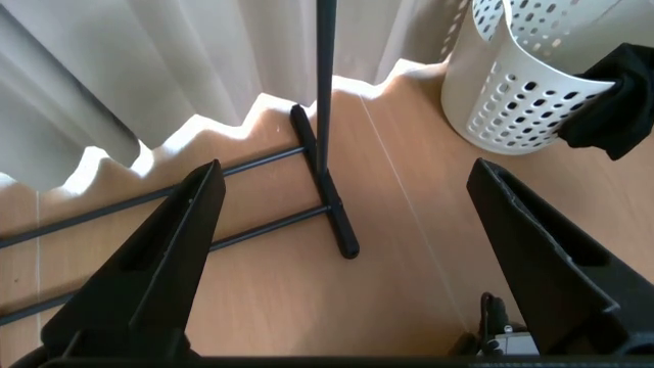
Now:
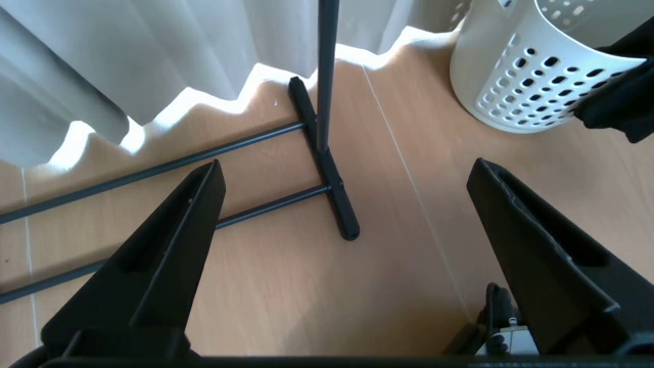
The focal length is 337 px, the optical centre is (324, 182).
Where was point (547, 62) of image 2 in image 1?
[527, 87]
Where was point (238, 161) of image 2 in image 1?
[242, 182]
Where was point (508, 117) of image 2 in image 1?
[497, 139]
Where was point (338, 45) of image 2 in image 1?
[337, 75]
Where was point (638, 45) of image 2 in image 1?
[607, 70]
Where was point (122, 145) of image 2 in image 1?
[132, 168]
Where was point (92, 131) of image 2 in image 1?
[105, 155]
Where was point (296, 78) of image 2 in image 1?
[298, 106]
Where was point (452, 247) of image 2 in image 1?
[449, 265]
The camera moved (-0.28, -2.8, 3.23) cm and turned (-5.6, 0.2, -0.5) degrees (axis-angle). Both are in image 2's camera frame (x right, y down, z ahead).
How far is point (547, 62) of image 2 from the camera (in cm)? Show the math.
Same point in image 1: (527, 87)
Lens distortion: small
With the camera's turn undone = (527, 87) rotated by (5.6, -0.2, 0.5) degrees = (533, 52)
Shift in x = 533 - 547 = -14 px
Pixels from centre = 533 - 324 = 209 px
Depth = (focal length * move right - pixels from centre * move ahead) / shift = (337 * (-0.28) - 209 * 3.23) / (-14) = (-94.36 - 675.07) / (-14) = -769.43 / (-14) = 55.0 cm
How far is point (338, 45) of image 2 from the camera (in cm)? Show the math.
Same point in image 1: (337, 75)
Lens distortion: small
With the camera's turn undone = (337, 75) rotated by (5.6, -0.2, 0.5) degrees = (337, 38)
Shift in y = 38 - 45 = -7 px, too small to triangulate
Estimated depth: about 82.3 cm
